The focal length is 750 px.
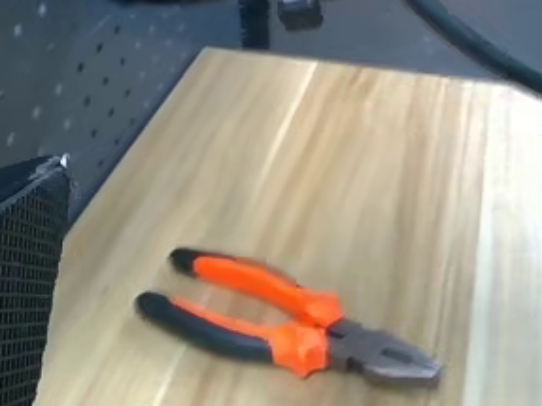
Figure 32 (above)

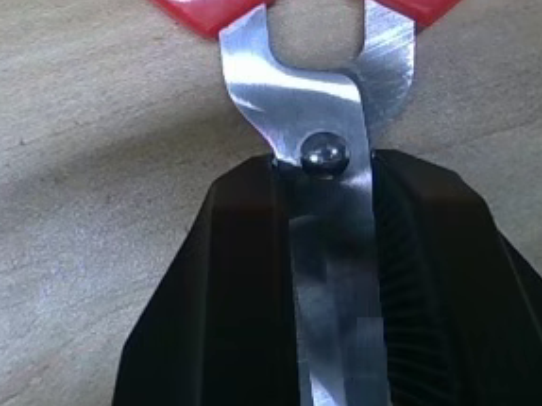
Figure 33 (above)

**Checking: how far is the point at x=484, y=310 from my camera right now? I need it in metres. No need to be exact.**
The range from the camera to the point at x=484, y=310 is 0.07 m.

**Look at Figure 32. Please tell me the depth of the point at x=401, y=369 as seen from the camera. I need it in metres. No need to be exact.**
In camera coordinates, the point at x=401, y=369 has a depth of 0.35 m.

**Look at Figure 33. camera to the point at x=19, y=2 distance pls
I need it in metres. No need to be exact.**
The point at x=19, y=2 appears at a camera distance of 0.10 m.

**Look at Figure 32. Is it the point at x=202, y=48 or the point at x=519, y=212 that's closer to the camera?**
Comparing the point at x=202, y=48 with the point at x=519, y=212, the nearer to the camera is the point at x=519, y=212.

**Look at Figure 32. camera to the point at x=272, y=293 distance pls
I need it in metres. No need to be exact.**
The point at x=272, y=293 lies at roughly 0.39 m from the camera.

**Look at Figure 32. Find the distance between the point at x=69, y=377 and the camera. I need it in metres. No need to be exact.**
The point at x=69, y=377 is at a depth of 0.37 m.

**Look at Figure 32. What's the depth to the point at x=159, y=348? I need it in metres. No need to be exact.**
The distance from the camera to the point at x=159, y=348 is 0.38 m.

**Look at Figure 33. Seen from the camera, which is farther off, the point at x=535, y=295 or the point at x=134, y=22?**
Seen from the camera, of the point at x=535, y=295 and the point at x=134, y=22 the further one is the point at x=134, y=22.

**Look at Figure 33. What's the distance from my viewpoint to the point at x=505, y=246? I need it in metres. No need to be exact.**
The distance from the camera to the point at x=505, y=246 is 0.08 m.

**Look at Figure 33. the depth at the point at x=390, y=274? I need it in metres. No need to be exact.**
The z-distance from the camera to the point at x=390, y=274 is 0.09 m.

